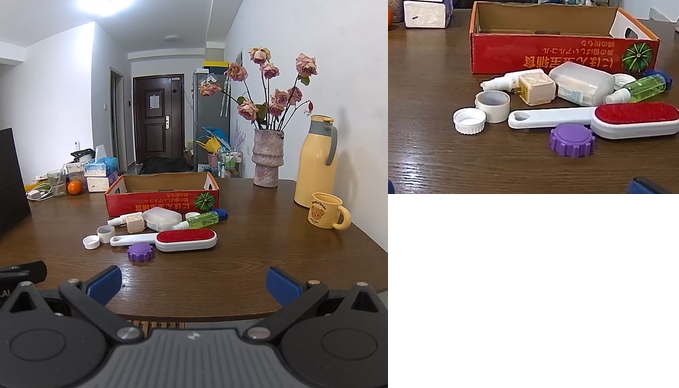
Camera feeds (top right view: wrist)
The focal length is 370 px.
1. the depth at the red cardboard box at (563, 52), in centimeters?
Approximately 60.2 centimeters.
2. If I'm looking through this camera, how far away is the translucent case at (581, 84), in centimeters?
Approximately 51.5 centimeters.
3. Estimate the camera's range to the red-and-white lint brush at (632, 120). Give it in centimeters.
Approximately 44.5 centimeters.
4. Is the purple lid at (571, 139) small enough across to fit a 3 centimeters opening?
No.
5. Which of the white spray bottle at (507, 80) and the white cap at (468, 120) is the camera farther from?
The white spray bottle.
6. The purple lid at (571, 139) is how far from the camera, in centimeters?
Approximately 42.1 centimeters.
